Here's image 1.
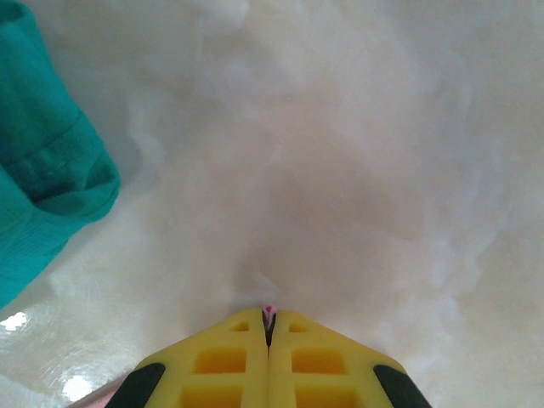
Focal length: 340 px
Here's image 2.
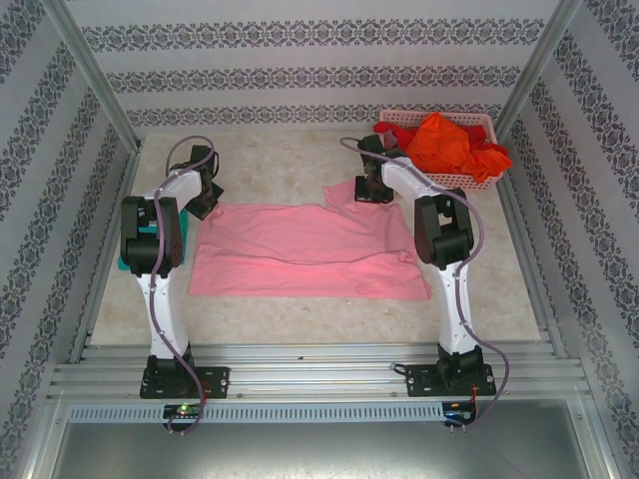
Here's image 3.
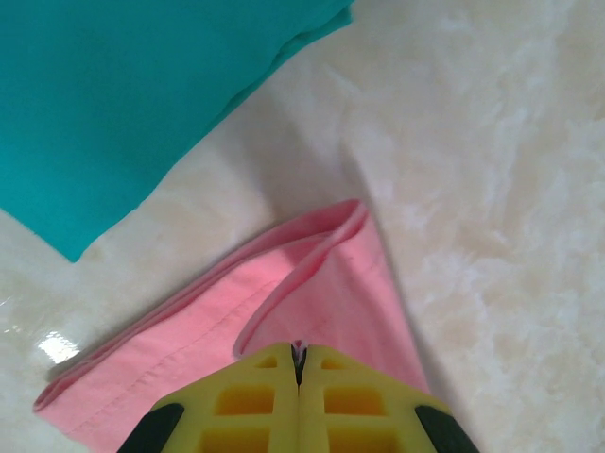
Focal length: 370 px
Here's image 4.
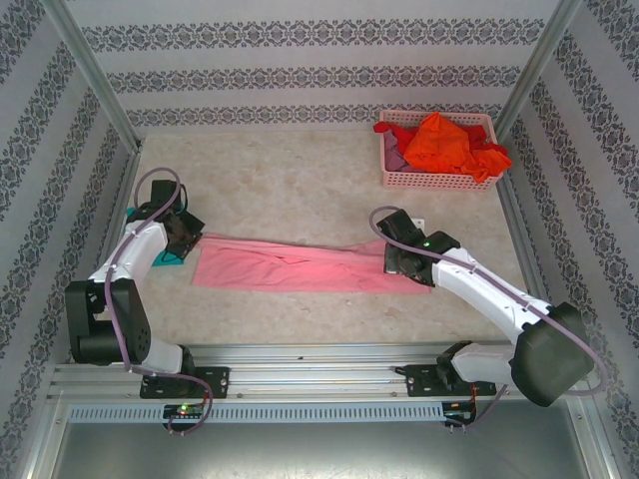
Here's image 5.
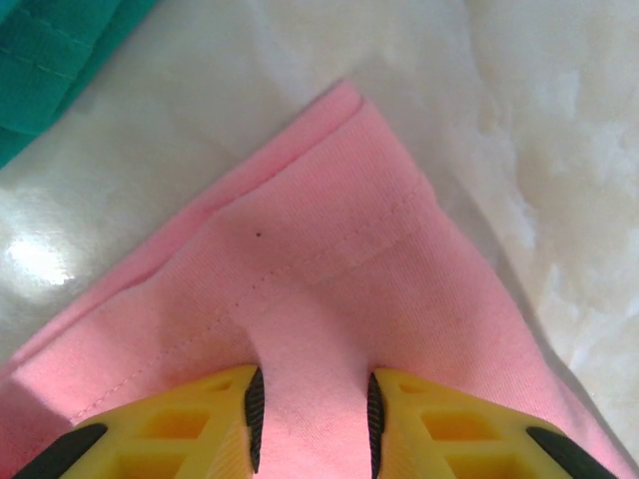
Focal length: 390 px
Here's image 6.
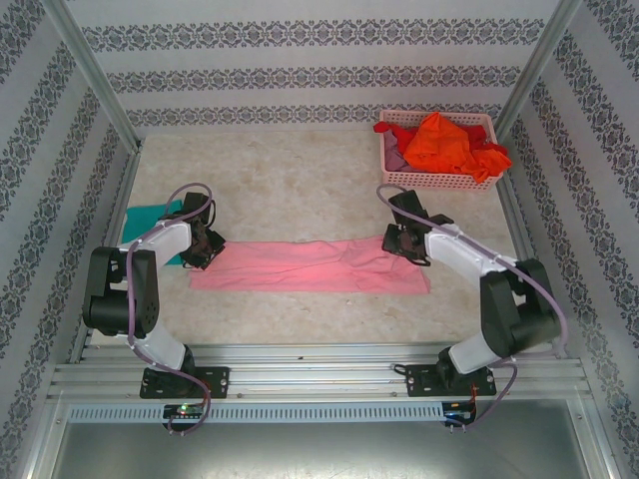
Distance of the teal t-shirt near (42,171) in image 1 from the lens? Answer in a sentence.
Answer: Judging by eye, the teal t-shirt near (42,171) in image 1 is 6.9 cm from the camera.
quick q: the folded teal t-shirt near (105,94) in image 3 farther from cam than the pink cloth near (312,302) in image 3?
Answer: No
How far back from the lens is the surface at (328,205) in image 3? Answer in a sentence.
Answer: From where the picture was taken, the surface at (328,205) in image 3 is about 17.5 cm away.
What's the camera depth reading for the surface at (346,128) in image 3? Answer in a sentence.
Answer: The surface at (346,128) in image 3 has a depth from the camera of 16.9 cm.
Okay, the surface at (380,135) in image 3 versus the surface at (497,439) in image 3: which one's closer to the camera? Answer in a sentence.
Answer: For the surface at (380,135) in image 3 versus the surface at (497,439) in image 3, closer to the camera is the surface at (380,135) in image 3.
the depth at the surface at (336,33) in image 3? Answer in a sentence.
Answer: The surface at (336,33) in image 3 is at a depth of 15.8 cm.
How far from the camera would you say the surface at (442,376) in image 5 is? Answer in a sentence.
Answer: Judging by eye, the surface at (442,376) in image 5 is 10.5 cm from the camera.
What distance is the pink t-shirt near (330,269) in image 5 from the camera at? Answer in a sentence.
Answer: The camera sees the pink t-shirt near (330,269) in image 5 at a depth of 9.2 cm.
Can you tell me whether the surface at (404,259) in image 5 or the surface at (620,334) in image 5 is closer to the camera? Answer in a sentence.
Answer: Comparing how far the surface at (404,259) in image 5 and the surface at (620,334) in image 5 are from the camera, the nearer is the surface at (404,259) in image 5.
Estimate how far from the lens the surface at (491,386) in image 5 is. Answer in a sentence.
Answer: The surface at (491,386) in image 5 has a depth from the camera of 10.8 cm.
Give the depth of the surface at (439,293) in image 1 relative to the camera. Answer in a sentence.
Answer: The range from the camera to the surface at (439,293) in image 1 is 10.4 cm.
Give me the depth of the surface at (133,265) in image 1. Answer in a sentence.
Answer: From where the picture was taken, the surface at (133,265) in image 1 is about 9.0 cm away.
